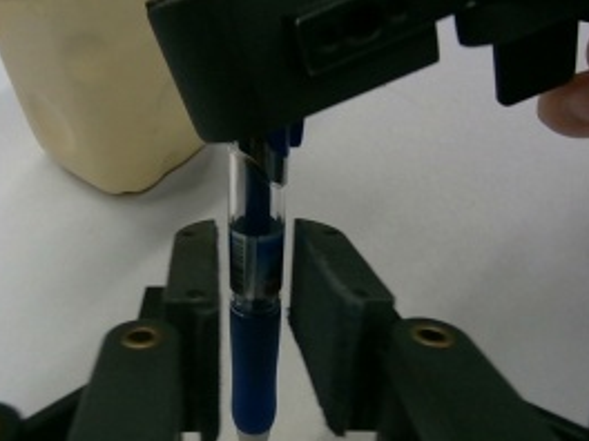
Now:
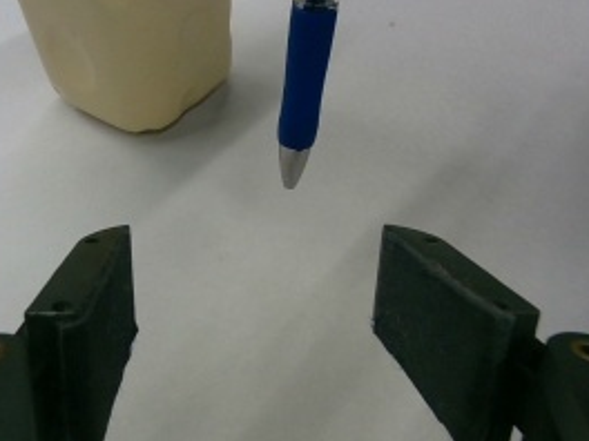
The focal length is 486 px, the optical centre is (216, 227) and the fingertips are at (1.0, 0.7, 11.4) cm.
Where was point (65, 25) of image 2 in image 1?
[45, 93]
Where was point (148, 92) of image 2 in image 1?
[125, 157]
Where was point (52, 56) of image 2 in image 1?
[36, 118]
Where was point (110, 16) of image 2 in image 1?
[84, 89]
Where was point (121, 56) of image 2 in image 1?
[97, 125]
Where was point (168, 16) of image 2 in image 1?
[142, 89]
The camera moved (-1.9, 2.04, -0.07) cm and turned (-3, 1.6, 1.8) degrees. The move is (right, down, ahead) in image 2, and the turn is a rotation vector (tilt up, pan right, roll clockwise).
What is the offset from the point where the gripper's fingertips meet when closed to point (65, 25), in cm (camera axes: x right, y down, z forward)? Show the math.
Match in image 1: (45, 93)
Lens distortion: small
Corrected for the turn = (45, 93) rotated by (3, -1.6, -1.8) degrees = (22, 69)
Parallax in y = 69 - 25 = 44 px
Pixels from centre = 69 - 227 = -158 px
Depth = (focal length * move down - pixels from centre * move ahead) / parallax = (486 * 2.04 - (-158) * (-0.07)) / 44 = (991.44 - 11.06) / 44 = 980.38 / 44 = 22.3 cm
Right of the camera = (x - centre x) * depth / focal length = (65 - 216) * 22.3 / 486 = -6.9 cm
Down from the camera = (y - centre y) * depth / focal length = (25 - 227) * 22.3 / 486 = -9.3 cm
From the fingertips = (right, down, depth) - fingertips = (-6.9, -9.3, 22.3) - (1.0, 0.7, 11.4) = (-7.9, -10.0, 10.9) cm
Would the fingertips close on that exact spot? no
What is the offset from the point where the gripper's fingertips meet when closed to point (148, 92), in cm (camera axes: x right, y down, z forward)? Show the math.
Match in image 1: (125, 157)
Lens distortion: small
Corrected for the turn = (125, 157) rotated by (3, -1.6, -1.8) degrees = (107, 133)
Parallax in x = 107 - 148 = -41 px
Pixels from centre = 107 - 216 = -109 px
Depth = (focal length * move right - pixels from centre * move ahead) / parallax = (486 * (-1.9) - (-109) * (-0.07)) / (-41) = (-923.4 - 7.63) / (-41) = -931.03 / (-41) = 22.7 cm
Right of the camera = (x - centre x) * depth / focal length = (148 - 216) * 22.7 / 486 = -3.2 cm
Down from the camera = (y - centre y) * depth / focal length = (92 - 227) * 22.7 / 486 = -6.3 cm
From the fingertips = (right, down, depth) - fingertips = (-3.2, -6.3, 22.7) - (1.0, 0.7, 11.4) = (-4.2, -7.0, 11.3) cm
Would the fingertips close on that exact spot? no
